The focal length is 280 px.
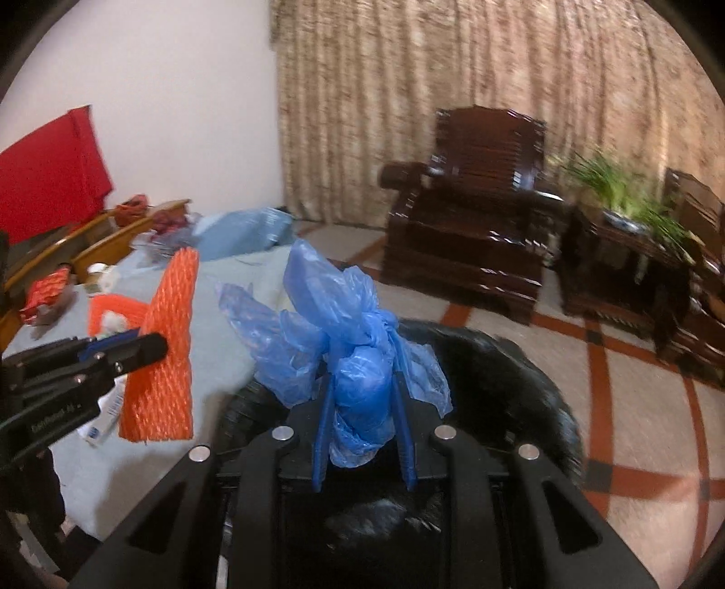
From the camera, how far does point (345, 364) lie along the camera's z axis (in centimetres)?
11.8

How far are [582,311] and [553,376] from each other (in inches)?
21.01

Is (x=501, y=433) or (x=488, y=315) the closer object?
(x=501, y=433)

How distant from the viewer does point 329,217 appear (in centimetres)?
245.2

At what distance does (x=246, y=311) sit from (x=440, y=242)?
1.176m

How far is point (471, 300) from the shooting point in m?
1.304

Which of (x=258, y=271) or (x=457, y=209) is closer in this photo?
(x=258, y=271)

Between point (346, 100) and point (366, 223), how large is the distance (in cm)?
110.1

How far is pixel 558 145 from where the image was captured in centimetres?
119.6

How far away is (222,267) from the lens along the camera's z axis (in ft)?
1.783

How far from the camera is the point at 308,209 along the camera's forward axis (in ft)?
8.237

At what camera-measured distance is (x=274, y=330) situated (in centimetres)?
12.3

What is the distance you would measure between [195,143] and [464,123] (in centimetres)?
192.3

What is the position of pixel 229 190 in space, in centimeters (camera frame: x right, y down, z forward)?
(-112.4, -99.6, 200.6)

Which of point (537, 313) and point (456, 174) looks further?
point (456, 174)

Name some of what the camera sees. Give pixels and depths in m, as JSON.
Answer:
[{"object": "blue-covered table", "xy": [215, 332], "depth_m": 0.382}]

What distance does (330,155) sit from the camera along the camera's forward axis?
2.113m

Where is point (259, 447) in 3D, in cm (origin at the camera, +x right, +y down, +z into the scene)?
(-3.0, 4.0, 7.0)
